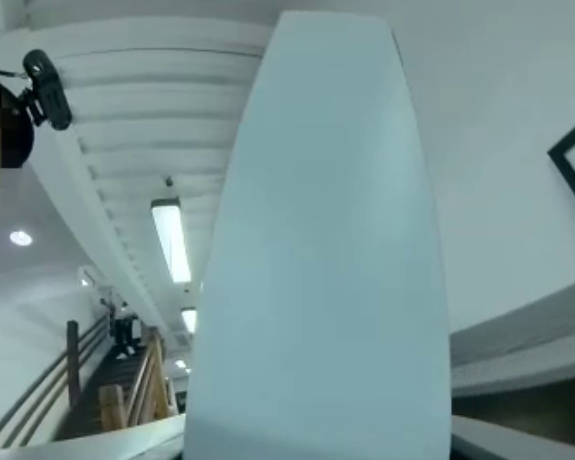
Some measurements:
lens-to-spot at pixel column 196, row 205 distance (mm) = 2208
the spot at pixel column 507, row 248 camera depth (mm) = 276
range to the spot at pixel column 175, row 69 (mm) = 1339
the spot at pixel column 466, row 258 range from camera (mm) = 340
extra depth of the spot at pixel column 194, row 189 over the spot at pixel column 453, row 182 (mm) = 1710
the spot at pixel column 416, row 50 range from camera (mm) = 423
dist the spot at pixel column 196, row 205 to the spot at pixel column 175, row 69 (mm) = 1108
